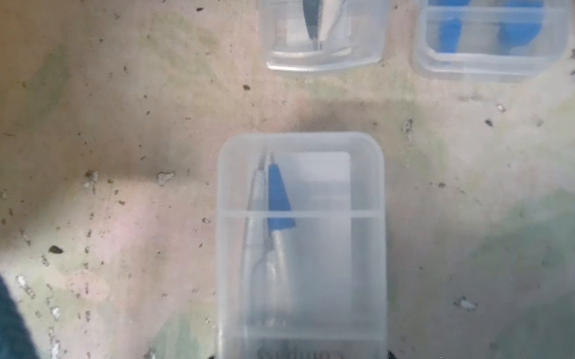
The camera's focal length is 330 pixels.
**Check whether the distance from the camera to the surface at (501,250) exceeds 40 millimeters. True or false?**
True.

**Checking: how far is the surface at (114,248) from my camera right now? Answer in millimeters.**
127 millimeters.

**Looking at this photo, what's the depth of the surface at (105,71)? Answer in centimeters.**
13.6 centimeters.

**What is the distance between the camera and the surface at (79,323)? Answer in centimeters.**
12.6 centimeters.

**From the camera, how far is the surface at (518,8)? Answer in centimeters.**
10.0 centimeters.

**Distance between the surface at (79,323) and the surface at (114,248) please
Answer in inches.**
1.1 inches.

